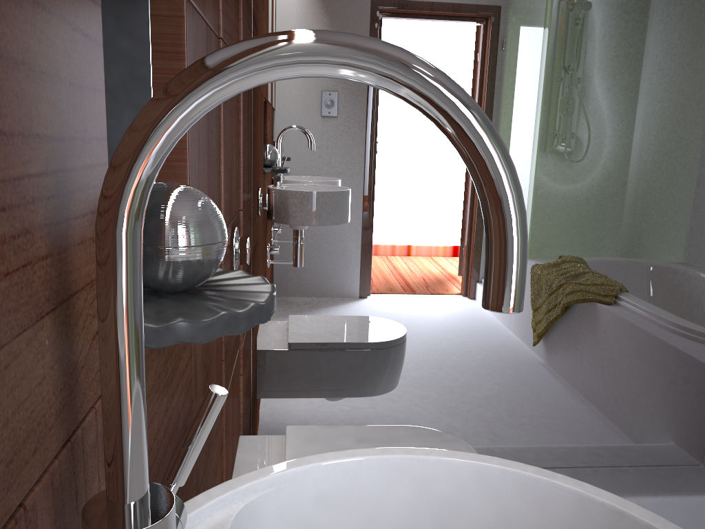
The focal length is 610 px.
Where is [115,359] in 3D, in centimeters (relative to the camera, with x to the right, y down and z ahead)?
(-10, 4, 26)

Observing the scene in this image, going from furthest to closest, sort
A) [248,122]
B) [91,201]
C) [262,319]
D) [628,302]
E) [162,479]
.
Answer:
[628,302]
[248,122]
[162,479]
[262,319]
[91,201]

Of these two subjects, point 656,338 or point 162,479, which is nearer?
point 162,479

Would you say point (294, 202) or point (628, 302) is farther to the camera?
point (628, 302)

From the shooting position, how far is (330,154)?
1647mm

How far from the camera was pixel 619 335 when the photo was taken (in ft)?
6.03

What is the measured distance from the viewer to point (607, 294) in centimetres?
181

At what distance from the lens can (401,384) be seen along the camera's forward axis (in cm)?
180

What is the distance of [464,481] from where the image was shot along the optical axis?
1.65 ft

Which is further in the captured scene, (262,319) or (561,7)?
(561,7)

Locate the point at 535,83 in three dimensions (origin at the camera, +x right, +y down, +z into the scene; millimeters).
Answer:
(497, -491, 1659)

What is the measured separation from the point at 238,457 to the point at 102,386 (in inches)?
46.3

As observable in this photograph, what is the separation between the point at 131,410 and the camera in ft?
0.88

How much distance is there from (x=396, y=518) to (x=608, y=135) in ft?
4.88

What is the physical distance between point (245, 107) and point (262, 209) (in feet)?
1.10

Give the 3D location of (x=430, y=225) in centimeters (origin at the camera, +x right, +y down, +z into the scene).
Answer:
(22, -11, 171)

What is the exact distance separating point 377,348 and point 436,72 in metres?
1.56

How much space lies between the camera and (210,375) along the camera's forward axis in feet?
3.08

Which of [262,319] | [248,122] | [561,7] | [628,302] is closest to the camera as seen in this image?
[262,319]

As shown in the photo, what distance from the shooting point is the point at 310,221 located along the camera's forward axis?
1679 millimetres

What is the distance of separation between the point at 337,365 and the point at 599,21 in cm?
119

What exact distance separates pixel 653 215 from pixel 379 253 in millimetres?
804

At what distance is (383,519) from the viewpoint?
1.69ft
